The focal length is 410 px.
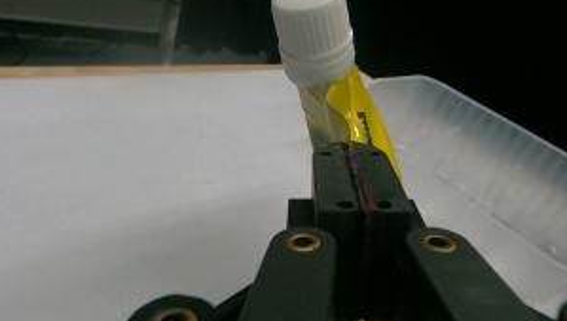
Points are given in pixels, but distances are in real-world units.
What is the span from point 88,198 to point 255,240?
113 mm

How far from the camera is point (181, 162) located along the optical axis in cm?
34.0

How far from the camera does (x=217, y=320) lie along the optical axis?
5.9 centimetres

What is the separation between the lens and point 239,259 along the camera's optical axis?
0.273 metres

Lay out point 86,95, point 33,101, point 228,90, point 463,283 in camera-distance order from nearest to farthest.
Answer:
1. point 463,283
2. point 33,101
3. point 86,95
4. point 228,90

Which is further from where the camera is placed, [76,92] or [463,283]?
[76,92]

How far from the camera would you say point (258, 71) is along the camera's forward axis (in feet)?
1.870

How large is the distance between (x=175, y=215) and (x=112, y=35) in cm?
165.5

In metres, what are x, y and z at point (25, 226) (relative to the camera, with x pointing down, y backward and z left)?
(0.038, -0.244, 0.148)

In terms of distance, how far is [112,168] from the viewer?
0.309 meters

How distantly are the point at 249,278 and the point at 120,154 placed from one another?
145mm

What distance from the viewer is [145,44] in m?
1.803

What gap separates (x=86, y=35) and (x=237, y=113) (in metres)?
1.508

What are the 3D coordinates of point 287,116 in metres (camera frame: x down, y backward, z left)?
(-0.050, -0.474, -0.005)

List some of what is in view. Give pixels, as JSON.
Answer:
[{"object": "white cap", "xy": [311, 16]}]

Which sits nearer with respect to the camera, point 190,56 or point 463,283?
point 463,283

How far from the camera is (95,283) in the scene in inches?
8.93

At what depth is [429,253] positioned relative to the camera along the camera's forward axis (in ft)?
0.223
